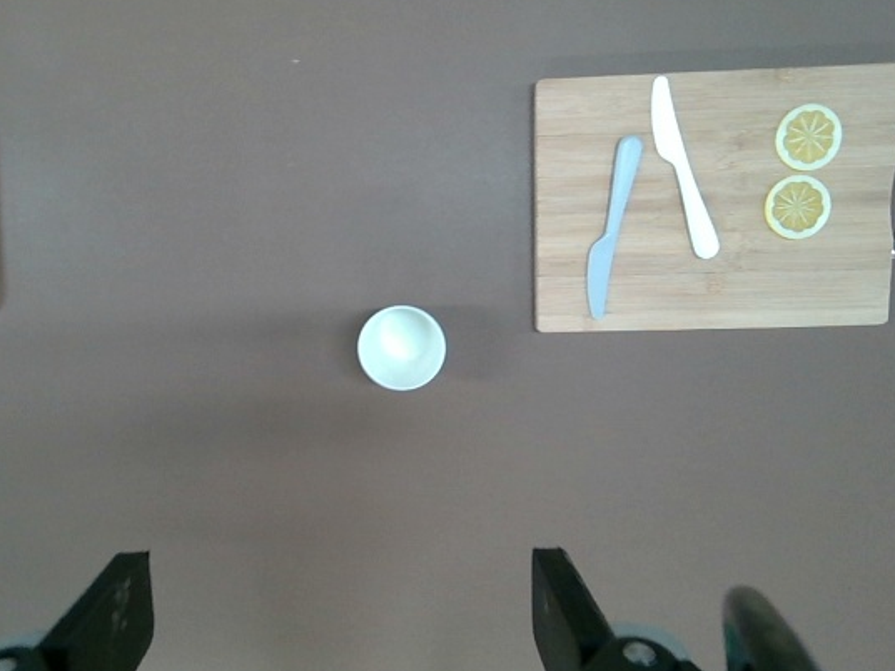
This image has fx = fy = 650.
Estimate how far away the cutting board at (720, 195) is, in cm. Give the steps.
True size ≈ 23.8 cm
Edges: (717, 73), (724, 328)
Apparent size = √((724 − 717)² + (328 − 73)²) = 255 px
Distance from the camera = focal length × true size / apparent size = 650 × 23.8 / 255 = 60.7 cm
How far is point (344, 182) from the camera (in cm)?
63.7
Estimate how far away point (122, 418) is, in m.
0.686
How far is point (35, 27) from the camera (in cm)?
63.7
